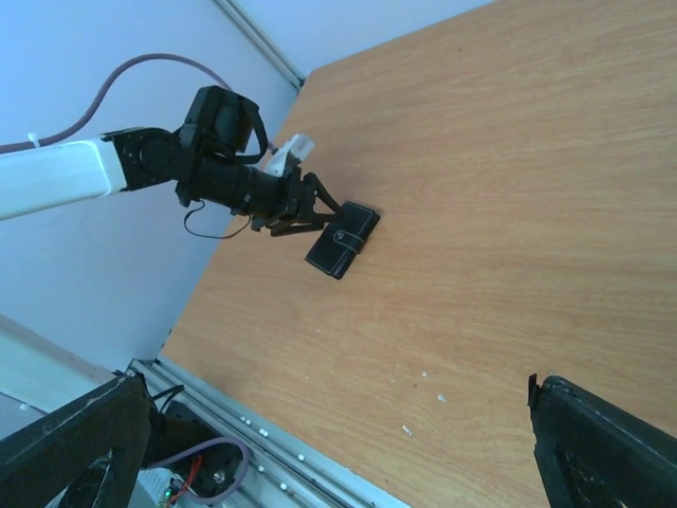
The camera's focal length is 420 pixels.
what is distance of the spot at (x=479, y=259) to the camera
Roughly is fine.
0.44 m.
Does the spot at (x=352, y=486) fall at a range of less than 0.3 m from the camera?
No.
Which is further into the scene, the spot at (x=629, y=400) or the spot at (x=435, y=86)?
The spot at (x=435, y=86).
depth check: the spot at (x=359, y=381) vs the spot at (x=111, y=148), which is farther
The spot at (x=359, y=381).
